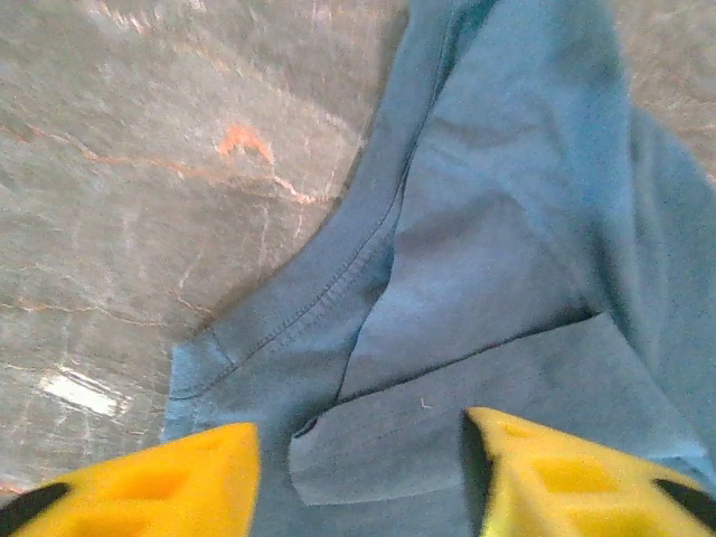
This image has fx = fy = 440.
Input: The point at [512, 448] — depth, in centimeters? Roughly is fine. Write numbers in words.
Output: Seven centimetres
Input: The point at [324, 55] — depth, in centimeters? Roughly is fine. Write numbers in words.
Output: Seventeen centimetres
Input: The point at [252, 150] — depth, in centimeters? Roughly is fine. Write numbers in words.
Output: Sixteen centimetres
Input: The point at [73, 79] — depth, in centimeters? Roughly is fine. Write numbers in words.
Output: Fifteen centimetres
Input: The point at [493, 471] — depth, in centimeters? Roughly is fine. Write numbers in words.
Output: Seven centimetres
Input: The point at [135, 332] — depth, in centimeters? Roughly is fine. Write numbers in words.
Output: Sixteen centimetres
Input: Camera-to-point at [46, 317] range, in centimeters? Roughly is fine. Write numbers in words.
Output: Fifteen centimetres
